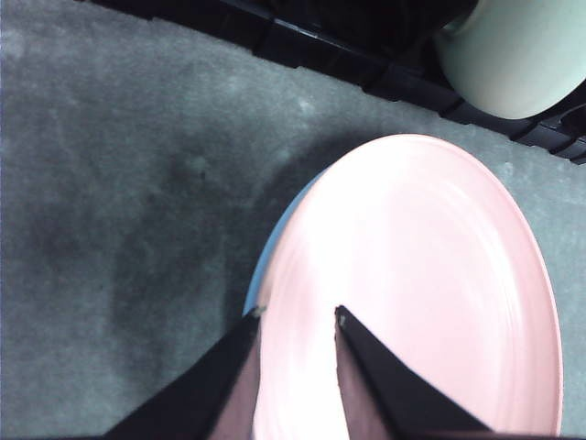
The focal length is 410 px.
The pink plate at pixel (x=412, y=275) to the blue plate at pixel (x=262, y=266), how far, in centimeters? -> 10.7
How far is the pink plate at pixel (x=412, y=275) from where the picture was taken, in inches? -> 8.6
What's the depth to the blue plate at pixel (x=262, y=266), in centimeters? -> 14.2
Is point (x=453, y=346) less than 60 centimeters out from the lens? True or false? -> True
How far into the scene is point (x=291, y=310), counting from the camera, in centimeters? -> 15.7
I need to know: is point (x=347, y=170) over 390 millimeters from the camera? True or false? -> False
